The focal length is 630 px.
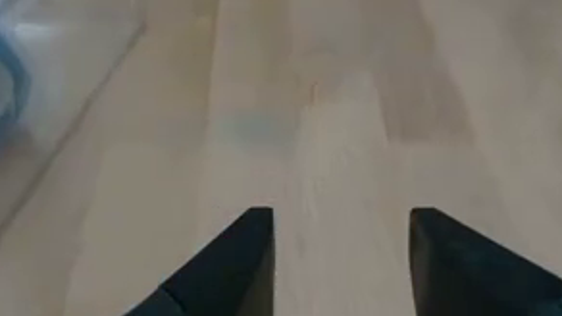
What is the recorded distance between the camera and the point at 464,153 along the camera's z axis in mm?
283

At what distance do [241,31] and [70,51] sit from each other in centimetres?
9.4

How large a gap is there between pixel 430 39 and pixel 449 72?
0.032 m

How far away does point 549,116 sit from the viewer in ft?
1.001

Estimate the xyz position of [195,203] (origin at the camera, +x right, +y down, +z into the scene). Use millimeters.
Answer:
(-35, 18, 254)

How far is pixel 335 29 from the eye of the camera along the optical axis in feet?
1.174

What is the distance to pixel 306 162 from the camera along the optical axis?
27.4cm

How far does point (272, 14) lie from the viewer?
14.43 inches

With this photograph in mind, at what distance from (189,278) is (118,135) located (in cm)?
21.6

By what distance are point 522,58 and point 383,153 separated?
0.120 m

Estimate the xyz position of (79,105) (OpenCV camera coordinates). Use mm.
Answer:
(-96, -26, 298)

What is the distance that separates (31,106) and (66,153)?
1.62 inches

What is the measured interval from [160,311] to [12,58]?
231 mm

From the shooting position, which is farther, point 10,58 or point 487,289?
point 10,58

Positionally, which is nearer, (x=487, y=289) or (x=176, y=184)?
(x=487, y=289)

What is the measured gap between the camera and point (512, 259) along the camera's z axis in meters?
0.084

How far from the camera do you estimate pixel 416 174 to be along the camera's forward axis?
271mm

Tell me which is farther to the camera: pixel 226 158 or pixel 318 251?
pixel 226 158

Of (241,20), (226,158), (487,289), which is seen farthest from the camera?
(241,20)

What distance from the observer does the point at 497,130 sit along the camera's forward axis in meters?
0.296

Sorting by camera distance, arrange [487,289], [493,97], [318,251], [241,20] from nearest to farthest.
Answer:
[487,289]
[318,251]
[493,97]
[241,20]

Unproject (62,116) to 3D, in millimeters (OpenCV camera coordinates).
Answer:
(-102, -20, 291)

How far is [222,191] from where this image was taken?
0.259 meters
